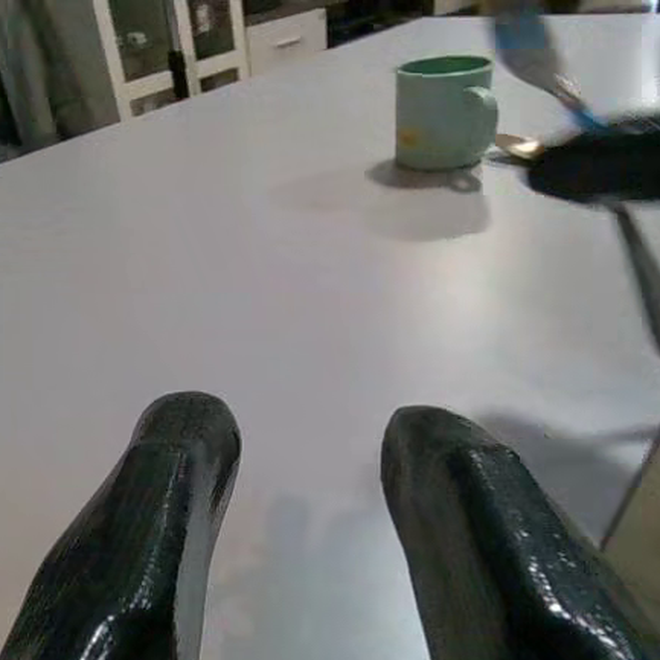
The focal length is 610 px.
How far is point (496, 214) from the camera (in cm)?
44.4
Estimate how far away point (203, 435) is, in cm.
8.7
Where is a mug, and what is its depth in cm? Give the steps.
Location: (445, 102)
Opposite edges: (397, 113), (497, 113)
Size in pixels = 497 - 397 = 100 px
True size ≈ 8.0 cm
Distance from the camera = focal length * true size / size in pixels = 610 * 8.0 / 100 = 48.8 cm
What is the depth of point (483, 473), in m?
0.07
